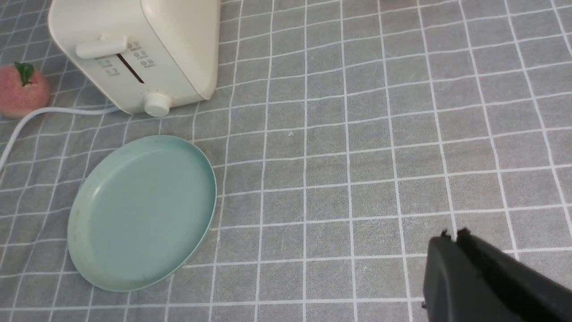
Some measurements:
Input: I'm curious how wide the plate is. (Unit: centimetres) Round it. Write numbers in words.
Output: nineteen centimetres
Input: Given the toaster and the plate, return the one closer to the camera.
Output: the toaster
